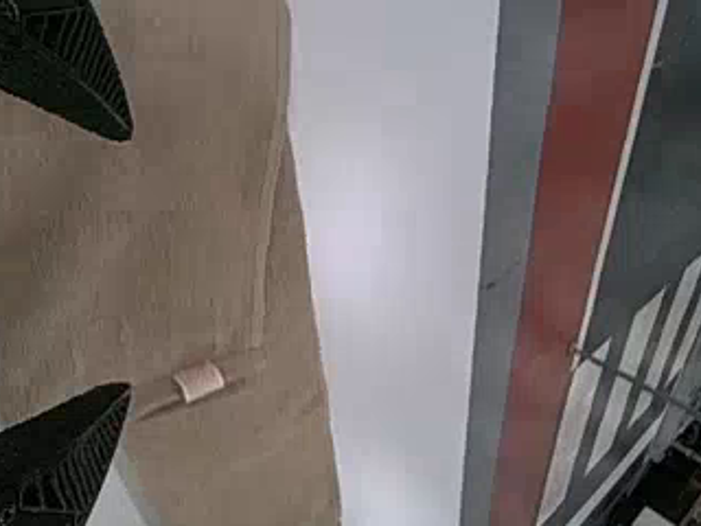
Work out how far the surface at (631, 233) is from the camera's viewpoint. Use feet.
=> 10.5 ft
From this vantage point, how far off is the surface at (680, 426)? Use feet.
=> 21.5 ft
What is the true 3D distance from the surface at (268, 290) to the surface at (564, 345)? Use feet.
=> 10.4 ft
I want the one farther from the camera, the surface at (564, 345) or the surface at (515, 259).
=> The surface at (564, 345)
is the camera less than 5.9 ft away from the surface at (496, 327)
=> No
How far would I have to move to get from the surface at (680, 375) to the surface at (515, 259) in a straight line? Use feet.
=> 16.7 ft
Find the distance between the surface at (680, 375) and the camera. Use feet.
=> 19.7 ft
